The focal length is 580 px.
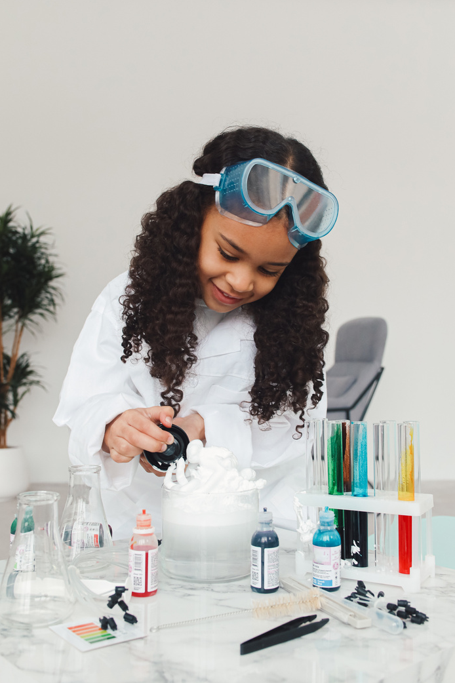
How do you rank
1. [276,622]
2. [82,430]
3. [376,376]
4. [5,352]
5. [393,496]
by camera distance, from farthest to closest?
[5,352], [376,376], [82,430], [393,496], [276,622]

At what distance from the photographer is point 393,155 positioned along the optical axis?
433 centimetres

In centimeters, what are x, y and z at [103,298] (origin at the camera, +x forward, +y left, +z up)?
(132, 29, 10)

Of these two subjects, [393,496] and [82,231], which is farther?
[82,231]

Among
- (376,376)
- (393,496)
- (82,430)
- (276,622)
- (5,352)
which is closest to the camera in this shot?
(276,622)

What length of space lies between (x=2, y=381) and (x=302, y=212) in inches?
127

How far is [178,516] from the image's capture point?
0.83 metres

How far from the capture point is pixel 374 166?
434 cm

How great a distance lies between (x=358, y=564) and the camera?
2.88 ft

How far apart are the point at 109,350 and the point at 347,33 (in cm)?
401

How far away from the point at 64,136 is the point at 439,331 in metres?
3.13

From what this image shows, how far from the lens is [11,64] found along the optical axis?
417 centimetres

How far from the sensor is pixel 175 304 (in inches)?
50.1

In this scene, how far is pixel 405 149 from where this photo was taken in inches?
170

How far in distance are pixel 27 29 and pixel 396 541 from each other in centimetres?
450

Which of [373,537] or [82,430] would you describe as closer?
[373,537]

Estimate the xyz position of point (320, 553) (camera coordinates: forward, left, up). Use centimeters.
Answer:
(81, -13, -30)

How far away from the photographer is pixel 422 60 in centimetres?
431

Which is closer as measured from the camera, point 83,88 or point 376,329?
point 376,329

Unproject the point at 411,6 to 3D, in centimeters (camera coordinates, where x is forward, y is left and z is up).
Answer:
(430, -137, 251)

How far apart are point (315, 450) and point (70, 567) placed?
42 cm

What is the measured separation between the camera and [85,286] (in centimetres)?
426

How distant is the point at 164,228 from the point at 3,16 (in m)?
3.82
